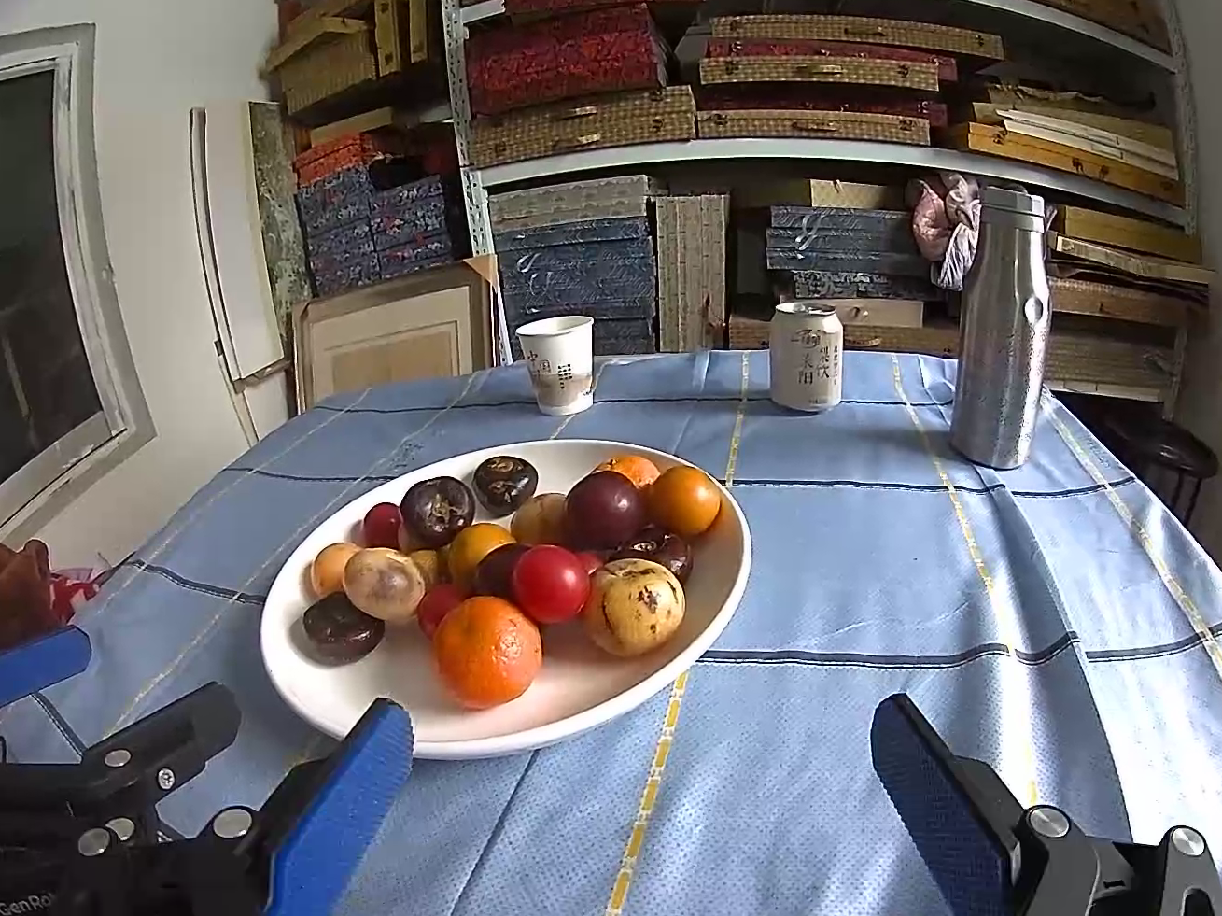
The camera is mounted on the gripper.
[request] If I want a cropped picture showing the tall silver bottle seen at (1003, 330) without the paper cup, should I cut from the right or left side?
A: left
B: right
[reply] A: left
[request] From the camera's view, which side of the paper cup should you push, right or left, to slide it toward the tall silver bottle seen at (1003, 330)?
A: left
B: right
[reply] A: left
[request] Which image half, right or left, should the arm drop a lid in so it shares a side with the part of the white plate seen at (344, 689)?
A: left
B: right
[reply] A: left
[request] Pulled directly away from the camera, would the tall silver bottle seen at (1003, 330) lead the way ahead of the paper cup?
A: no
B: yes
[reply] A: no
